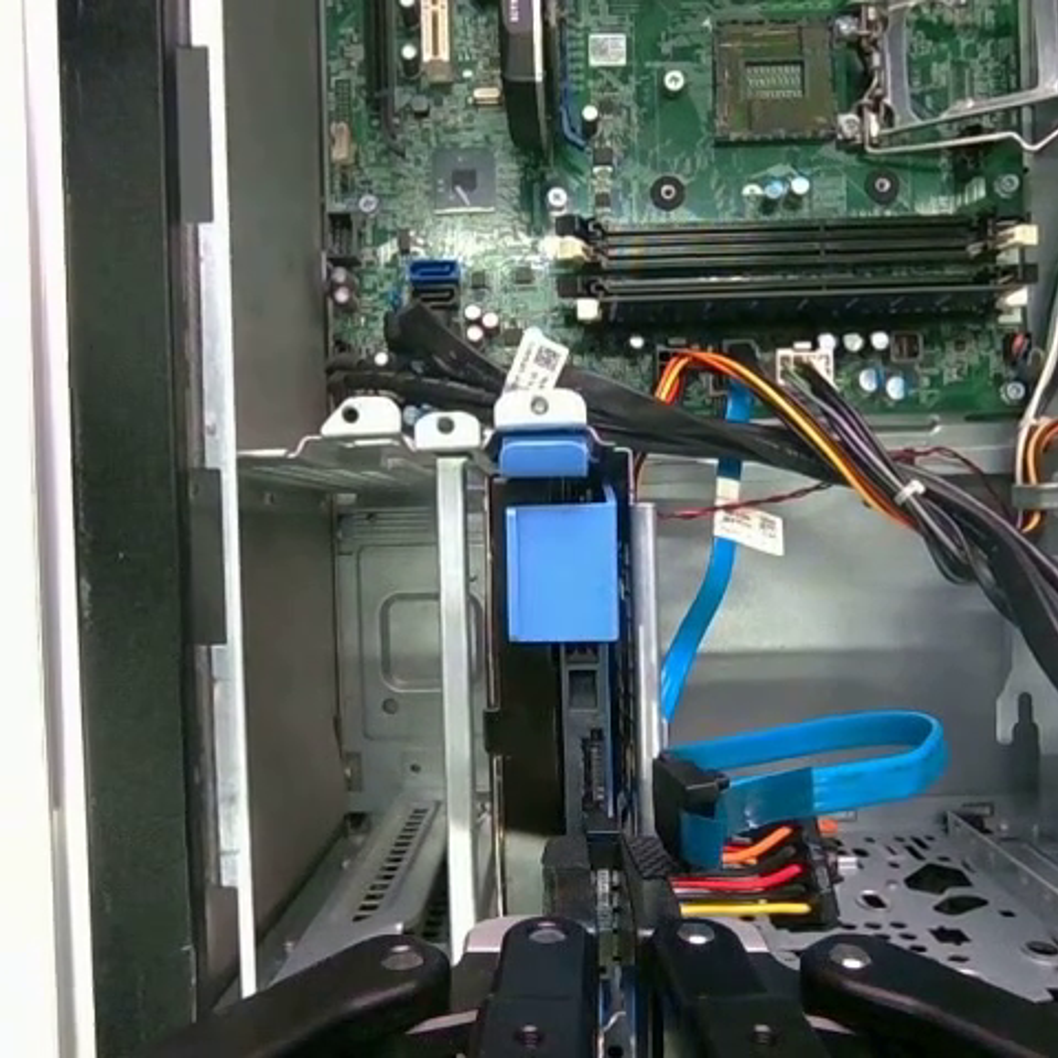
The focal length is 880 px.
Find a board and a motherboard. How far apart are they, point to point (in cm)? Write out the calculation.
Board: pixel (395, 203), depth: about 30.9 cm
Motherboard: pixel (631, 177), depth: about 30.8 cm
Gap in the image plane: about 8.4 cm
Depth gap = 30.9 - 30.8 = 0.1 cm
Distance = sqrt(gap in the image plane^2 + depth gap^2) = sqrt(8.4^2 + 0.1^2) = 8.4 cm
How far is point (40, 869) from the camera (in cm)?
33.5
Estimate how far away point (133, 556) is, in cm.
15.3
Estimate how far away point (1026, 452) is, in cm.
29.1
